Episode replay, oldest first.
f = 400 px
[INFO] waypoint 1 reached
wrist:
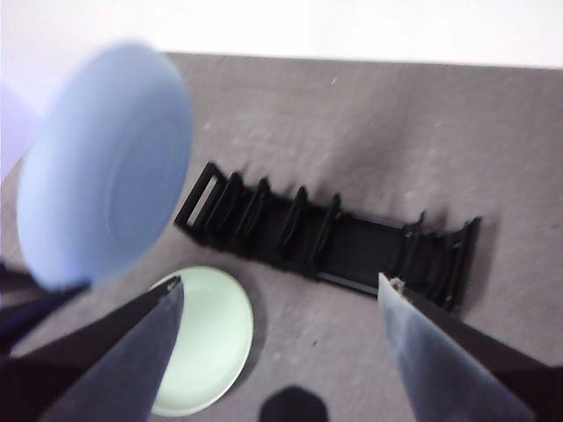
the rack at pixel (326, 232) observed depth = 570 mm
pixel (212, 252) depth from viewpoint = 638 mm
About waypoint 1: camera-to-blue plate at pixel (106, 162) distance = 274 mm
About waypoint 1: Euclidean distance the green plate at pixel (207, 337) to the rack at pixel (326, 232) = 227 mm
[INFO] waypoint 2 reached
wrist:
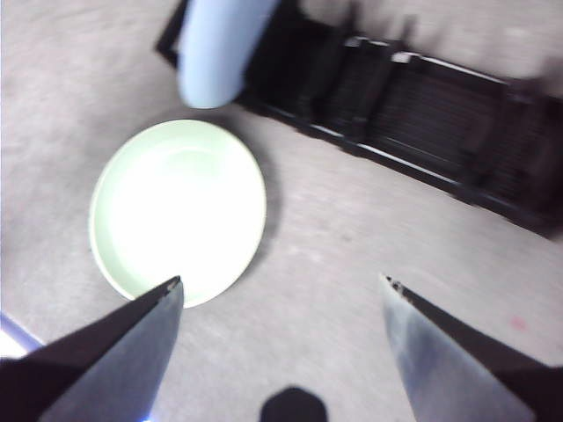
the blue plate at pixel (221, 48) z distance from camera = 286 mm
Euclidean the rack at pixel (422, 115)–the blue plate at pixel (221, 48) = 204 mm
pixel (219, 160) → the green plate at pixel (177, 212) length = 75 mm
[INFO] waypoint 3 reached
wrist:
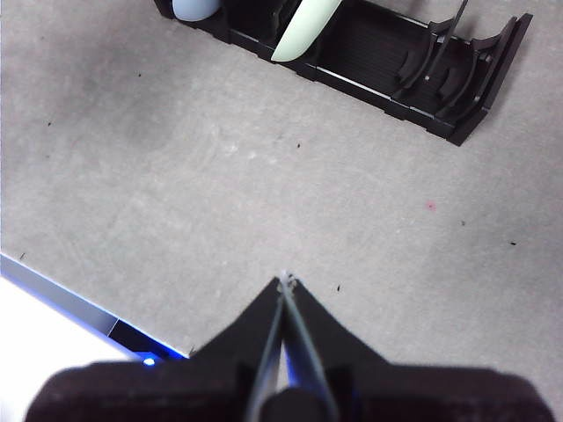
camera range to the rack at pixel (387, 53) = 470 mm
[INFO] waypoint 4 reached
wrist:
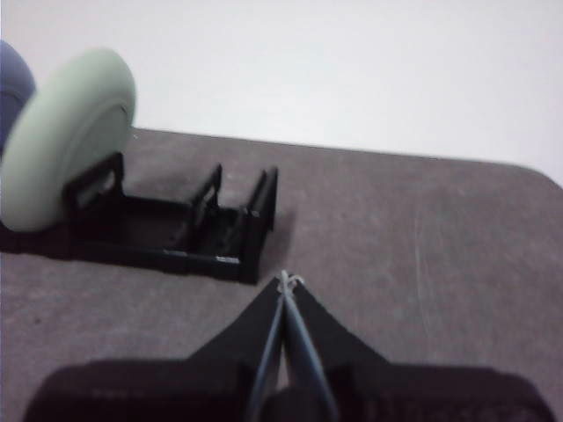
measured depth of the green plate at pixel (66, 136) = 329 mm
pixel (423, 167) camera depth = 712 mm
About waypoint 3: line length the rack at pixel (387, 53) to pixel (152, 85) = 284 mm
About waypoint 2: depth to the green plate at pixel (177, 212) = 440 mm
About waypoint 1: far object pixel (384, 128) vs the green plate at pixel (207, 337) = pixel (384, 128)
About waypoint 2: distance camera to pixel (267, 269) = 402 mm
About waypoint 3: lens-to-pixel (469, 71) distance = 435 mm
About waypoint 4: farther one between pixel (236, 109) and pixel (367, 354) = pixel (236, 109)
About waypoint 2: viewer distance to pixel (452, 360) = 90 mm
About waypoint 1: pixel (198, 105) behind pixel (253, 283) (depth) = 224 mm
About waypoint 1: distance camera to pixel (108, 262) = 310 mm
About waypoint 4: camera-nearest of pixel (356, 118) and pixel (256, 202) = pixel (256, 202)
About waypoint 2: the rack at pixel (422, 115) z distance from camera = 383 mm
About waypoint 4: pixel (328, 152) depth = 743 mm
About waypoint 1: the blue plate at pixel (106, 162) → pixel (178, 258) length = 395 mm
